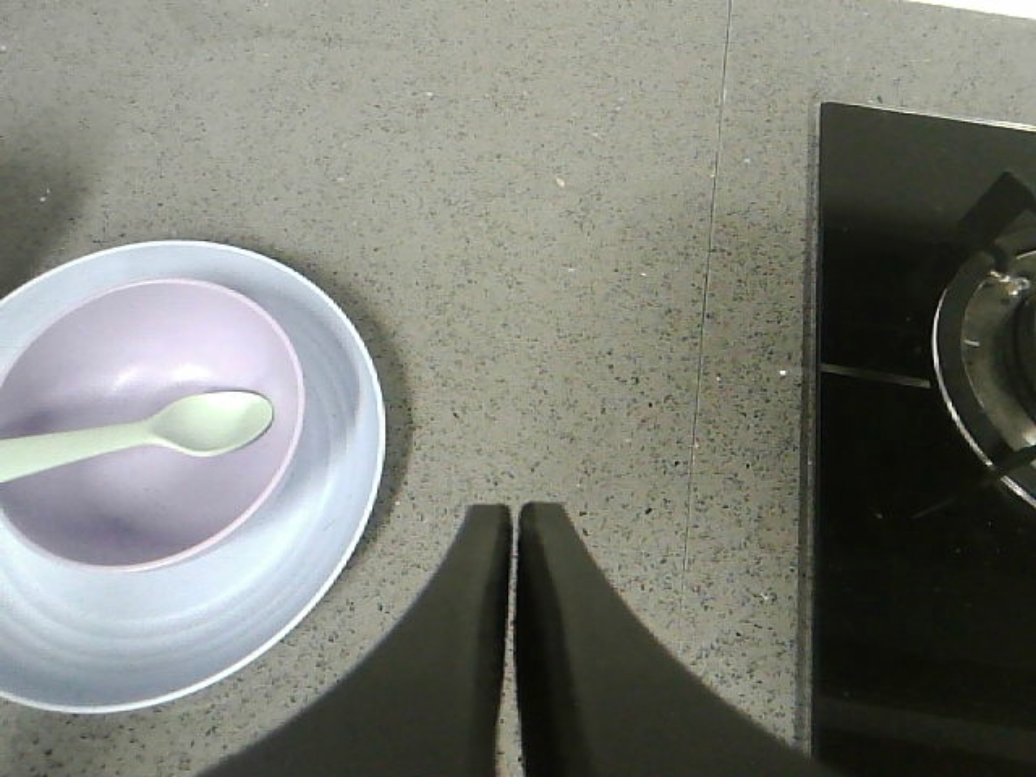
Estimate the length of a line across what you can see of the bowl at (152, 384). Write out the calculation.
Actual span ≈ 13.1 cm
Edge pixels: (152, 280), (152, 567)
Span in pixels = 567 − 280 = 287 px
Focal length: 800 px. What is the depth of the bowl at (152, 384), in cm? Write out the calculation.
Depth = focal length × actual span / span in pixels = 800 × 13.1 / 287 = 36.5 cm
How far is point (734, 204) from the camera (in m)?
0.475
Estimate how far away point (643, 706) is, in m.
0.069
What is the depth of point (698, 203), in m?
0.475
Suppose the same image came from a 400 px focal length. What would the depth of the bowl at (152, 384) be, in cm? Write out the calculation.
Depth = focal length × actual span / span in pixels = 400 × 13.1 / 287 = 18.3 cm
